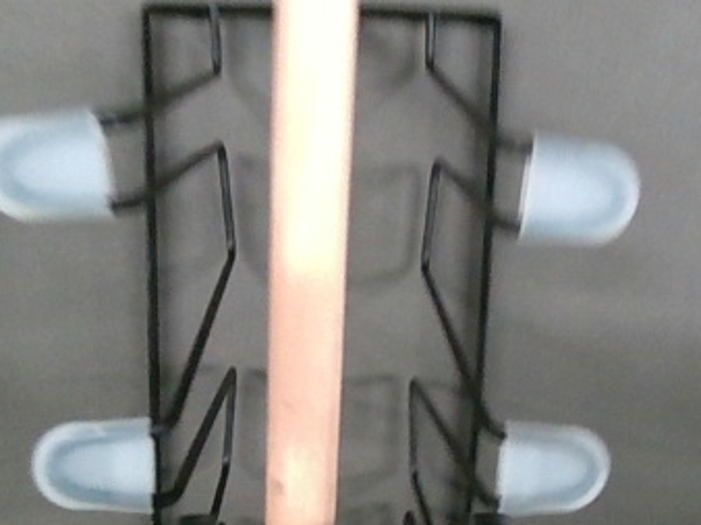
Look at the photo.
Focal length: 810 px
[INFO] distance from camera to the spot at (424, 347): 32.9 cm
[INFO] the spot at (81, 440) distance from viewpoint: 28.8 cm
[INFO] Euclidean the spot at (554, 291)–the spot at (243, 84): 14.8 cm
[INFO] estimated depth of the spot at (546, 432): 32.8 cm
[INFO] the spot at (5, 511) camera distance: 33.8 cm
[INFO] the spot at (247, 88) distance from viewpoint: 30.9 cm
[INFO] depth of the spot at (243, 84): 30.9 cm
